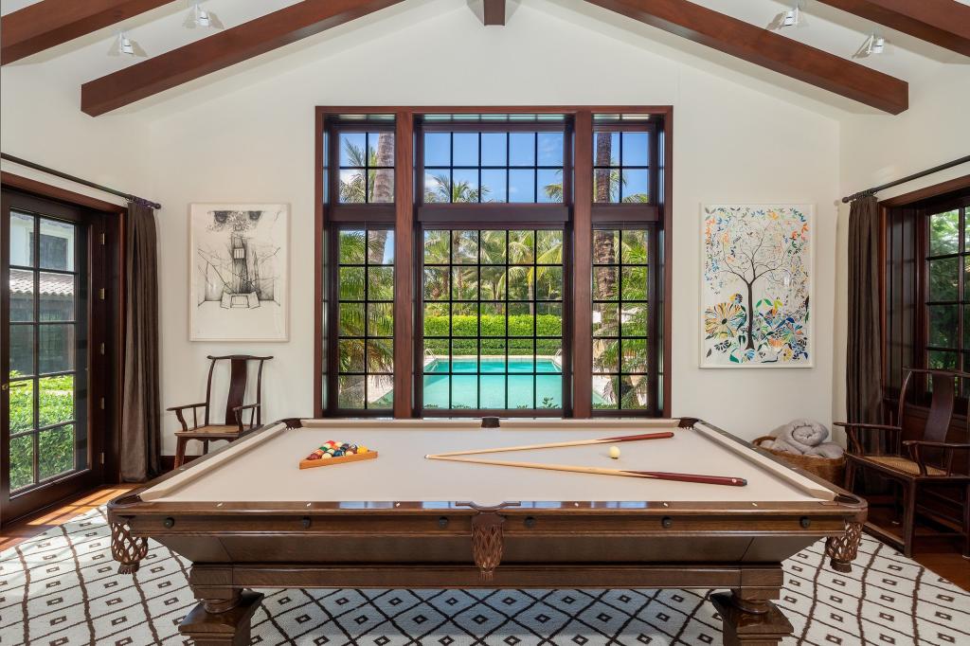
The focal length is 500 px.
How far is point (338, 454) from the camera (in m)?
2.121
